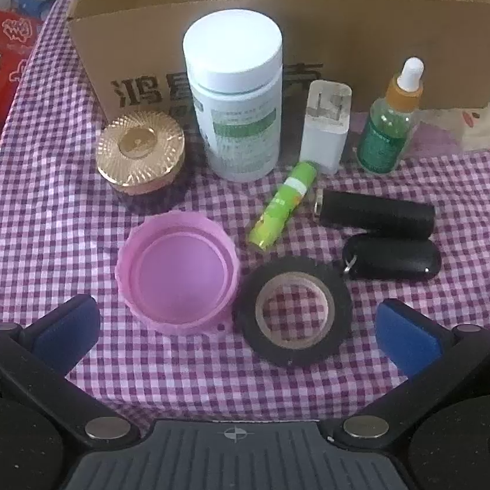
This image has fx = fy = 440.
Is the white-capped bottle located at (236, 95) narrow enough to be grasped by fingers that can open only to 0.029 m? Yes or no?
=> No.
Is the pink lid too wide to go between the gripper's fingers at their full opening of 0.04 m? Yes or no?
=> Yes.
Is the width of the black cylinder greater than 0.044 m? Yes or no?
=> No.
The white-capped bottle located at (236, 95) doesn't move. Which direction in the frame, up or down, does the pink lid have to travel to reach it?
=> Up.
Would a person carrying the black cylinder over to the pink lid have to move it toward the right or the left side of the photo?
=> Left.
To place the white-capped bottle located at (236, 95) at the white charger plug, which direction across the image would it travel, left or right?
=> Right.
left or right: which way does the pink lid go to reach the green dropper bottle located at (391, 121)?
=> Right.
